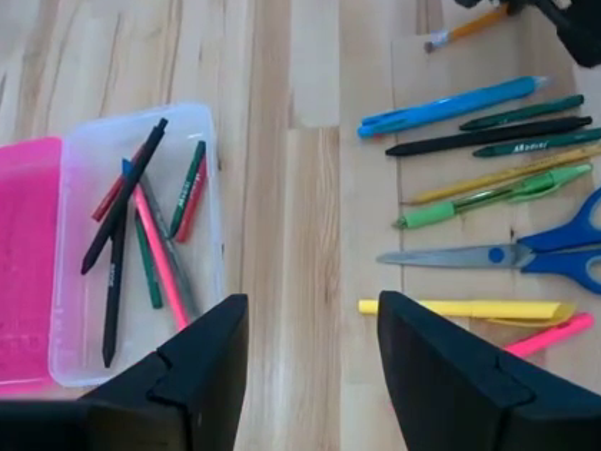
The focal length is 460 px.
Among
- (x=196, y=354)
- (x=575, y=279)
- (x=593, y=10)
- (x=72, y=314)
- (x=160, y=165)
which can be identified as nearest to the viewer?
(x=196, y=354)

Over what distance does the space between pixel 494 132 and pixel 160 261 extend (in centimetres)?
27.4

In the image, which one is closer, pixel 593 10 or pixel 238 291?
pixel 593 10

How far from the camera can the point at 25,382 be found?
360mm

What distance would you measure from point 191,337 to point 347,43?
38.1 centimetres

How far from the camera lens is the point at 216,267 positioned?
36.4 centimetres

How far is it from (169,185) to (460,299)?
9.81 inches

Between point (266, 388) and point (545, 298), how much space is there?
20.1 cm

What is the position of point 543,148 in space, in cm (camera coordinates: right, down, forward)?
(17.6, -5.6, 34.8)

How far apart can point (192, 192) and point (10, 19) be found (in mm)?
335

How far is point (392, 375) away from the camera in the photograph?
96mm

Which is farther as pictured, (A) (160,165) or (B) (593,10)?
(A) (160,165)

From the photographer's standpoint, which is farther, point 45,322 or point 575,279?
point 45,322

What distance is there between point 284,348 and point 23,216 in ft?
0.895

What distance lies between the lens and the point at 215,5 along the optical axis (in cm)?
45.3

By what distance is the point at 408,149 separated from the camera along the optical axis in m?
0.364

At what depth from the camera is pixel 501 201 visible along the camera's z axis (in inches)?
13.48

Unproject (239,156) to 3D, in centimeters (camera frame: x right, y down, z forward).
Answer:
(-5.2, -5.8, 39.5)

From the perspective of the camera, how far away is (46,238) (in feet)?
1.313

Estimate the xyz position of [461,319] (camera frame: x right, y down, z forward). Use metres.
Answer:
(0.109, 0.065, 0.322)

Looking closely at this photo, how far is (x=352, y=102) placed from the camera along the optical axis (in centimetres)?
39.1

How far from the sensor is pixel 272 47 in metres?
0.424

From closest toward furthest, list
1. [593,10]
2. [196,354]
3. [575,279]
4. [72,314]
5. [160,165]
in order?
[196,354] → [593,10] → [575,279] → [72,314] → [160,165]
